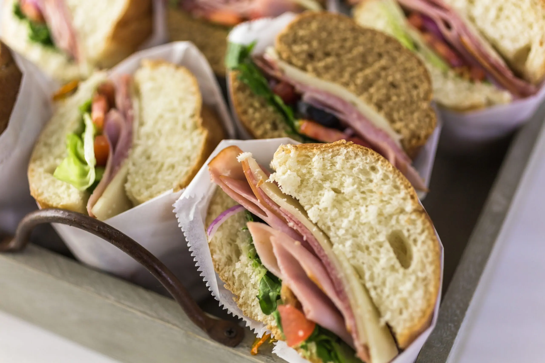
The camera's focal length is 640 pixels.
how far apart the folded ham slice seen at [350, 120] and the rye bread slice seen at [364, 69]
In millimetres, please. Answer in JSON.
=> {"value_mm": 30}
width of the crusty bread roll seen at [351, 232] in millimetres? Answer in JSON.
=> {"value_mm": 90}
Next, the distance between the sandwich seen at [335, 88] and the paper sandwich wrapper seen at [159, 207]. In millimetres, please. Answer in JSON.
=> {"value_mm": 99}
